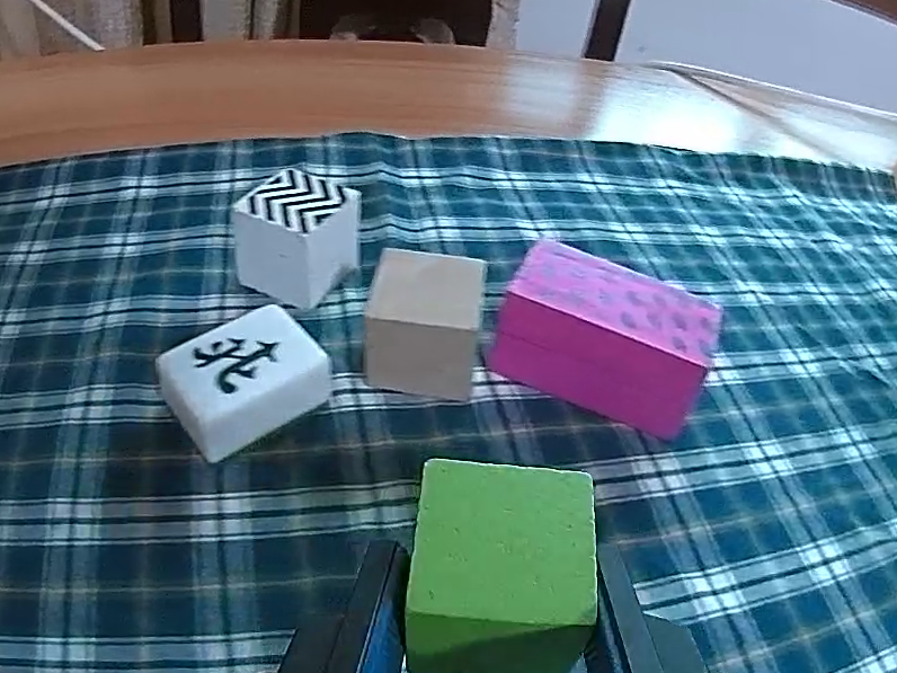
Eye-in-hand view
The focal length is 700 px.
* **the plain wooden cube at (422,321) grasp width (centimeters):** 2.9
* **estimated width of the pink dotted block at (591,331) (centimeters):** 5.8
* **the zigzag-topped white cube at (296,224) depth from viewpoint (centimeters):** 19.7
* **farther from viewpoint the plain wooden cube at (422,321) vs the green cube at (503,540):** plain wooden cube
